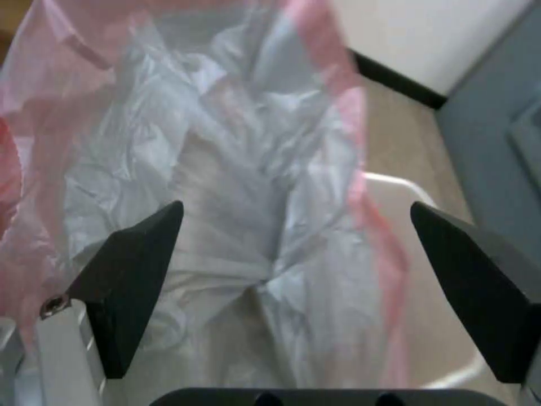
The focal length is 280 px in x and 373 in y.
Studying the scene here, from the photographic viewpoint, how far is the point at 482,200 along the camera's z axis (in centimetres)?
84.0

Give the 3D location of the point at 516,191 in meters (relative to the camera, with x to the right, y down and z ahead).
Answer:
(0.685, -0.025, 0.763)

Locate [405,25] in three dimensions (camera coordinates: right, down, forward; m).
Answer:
(0.372, -0.370, 0.759)

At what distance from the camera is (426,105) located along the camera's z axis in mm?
981

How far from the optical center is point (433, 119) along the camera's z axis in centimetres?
101.1

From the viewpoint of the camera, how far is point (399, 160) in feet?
2.680

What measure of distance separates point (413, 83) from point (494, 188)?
13.29 inches

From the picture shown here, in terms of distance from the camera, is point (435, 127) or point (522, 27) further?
point (435, 127)

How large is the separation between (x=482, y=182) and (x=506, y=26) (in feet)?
1.104

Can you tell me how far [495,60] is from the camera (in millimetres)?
846

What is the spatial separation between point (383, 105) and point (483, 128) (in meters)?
0.316

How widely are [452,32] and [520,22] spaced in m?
0.189

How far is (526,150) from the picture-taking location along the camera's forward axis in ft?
2.470

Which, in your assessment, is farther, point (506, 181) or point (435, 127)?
point (435, 127)

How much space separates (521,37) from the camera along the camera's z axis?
0.799 meters

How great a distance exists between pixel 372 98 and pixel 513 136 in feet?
1.318

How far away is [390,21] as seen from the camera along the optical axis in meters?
0.751

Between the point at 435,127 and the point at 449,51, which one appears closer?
the point at 449,51

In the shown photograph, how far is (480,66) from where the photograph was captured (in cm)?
86.8

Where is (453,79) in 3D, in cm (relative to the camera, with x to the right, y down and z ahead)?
(59.4, -30.3, 89.2)

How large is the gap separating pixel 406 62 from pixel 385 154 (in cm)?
23.4
